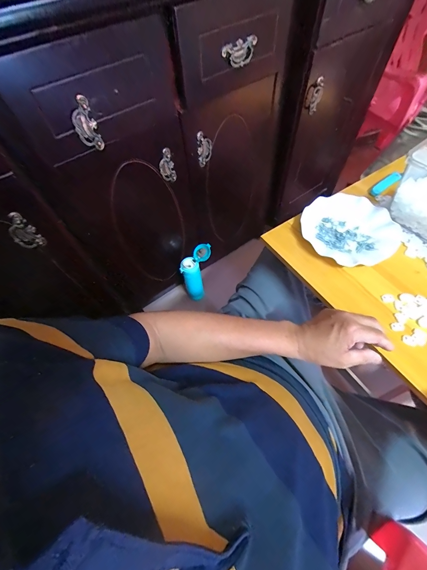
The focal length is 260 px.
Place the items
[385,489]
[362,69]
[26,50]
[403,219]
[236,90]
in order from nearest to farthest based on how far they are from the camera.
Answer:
1. [26,50]
2. [385,489]
3. [403,219]
4. [236,90]
5. [362,69]

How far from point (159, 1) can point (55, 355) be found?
1.945 ft

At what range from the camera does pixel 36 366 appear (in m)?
0.199

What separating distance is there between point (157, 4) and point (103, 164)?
290 mm

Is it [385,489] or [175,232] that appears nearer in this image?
[385,489]

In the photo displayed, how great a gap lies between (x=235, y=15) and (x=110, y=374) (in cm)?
68.6

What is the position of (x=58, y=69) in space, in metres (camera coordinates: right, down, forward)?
(-0.261, -0.362, 0.439)

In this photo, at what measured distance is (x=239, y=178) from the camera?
88.4 centimetres

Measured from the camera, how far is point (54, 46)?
379mm

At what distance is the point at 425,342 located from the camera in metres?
0.415

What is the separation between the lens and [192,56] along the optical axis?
518 mm

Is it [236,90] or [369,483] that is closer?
[369,483]

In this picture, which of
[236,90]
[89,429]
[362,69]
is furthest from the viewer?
[362,69]

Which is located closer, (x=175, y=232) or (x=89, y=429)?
(x=89, y=429)

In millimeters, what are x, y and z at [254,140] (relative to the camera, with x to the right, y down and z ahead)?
(125, -441, 796)

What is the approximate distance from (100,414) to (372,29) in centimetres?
109.7

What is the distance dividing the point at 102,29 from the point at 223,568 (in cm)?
68.8

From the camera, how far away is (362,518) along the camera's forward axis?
1.209 feet

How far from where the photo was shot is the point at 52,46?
0.376m

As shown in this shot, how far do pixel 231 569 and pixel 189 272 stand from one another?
29.61 inches

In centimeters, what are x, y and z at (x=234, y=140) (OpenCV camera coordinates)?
(6.2, -41.8, 75.4)

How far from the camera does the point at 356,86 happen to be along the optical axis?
0.846 meters

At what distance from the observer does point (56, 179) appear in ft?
1.725
